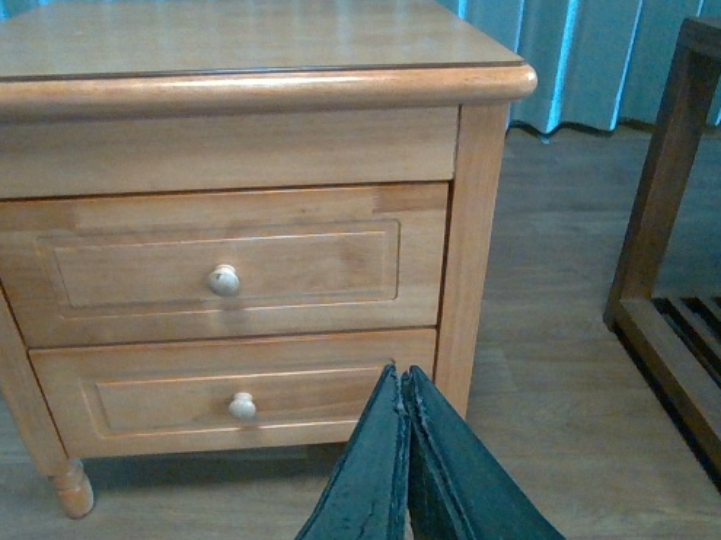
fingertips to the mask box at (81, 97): Not in this picture
the knob at (225, 280) forward distance from tips along the approach axis: 0.32 m
